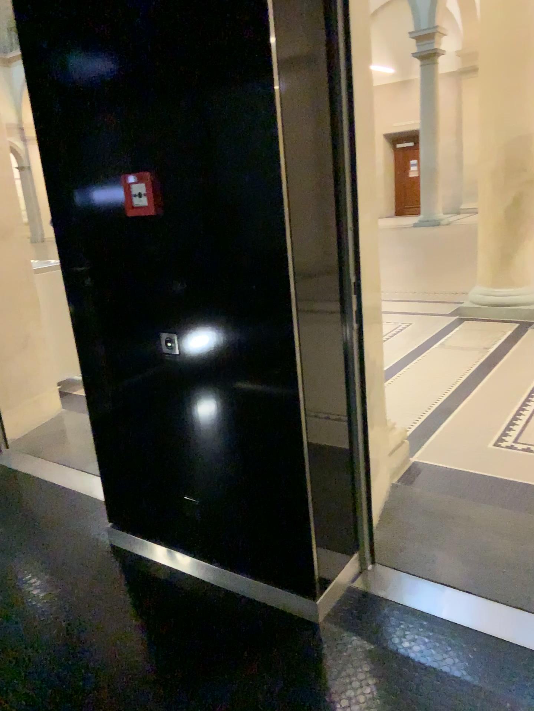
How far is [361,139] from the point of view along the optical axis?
219 cm

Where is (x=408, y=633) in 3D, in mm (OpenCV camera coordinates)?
(466, 932, 1925)

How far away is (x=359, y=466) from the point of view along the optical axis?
216cm

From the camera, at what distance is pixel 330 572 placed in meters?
1.98

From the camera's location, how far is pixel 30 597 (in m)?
2.32

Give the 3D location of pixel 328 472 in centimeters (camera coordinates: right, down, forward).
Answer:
(20, 41, 194)

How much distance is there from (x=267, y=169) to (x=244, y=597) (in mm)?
1512

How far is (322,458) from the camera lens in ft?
6.30

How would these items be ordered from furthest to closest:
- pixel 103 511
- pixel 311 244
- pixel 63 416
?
pixel 63 416 > pixel 103 511 > pixel 311 244

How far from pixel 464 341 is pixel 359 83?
307 centimetres

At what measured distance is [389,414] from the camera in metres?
3.63

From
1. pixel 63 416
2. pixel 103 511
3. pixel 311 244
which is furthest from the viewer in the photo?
pixel 63 416

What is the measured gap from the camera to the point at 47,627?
84.7 inches

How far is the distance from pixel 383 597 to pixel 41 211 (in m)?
3.26

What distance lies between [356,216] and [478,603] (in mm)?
1390

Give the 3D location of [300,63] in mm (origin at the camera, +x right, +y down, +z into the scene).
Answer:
(98, -805, 1672)

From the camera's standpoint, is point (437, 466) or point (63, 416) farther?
point (63, 416)

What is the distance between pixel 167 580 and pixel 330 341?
1.18 meters

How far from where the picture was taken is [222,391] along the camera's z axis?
199 centimetres

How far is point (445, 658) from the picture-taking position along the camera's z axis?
1.81 metres

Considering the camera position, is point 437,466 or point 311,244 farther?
point 437,466

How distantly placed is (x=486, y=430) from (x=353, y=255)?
1.81 m
